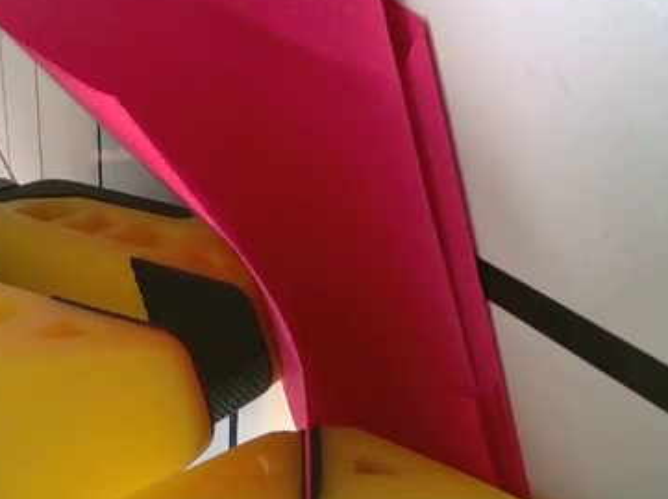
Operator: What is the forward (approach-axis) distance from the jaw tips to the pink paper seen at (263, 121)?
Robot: approximately 3.0 cm
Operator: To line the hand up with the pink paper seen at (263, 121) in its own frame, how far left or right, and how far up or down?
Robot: 0.7 cm left, 3.6 cm up
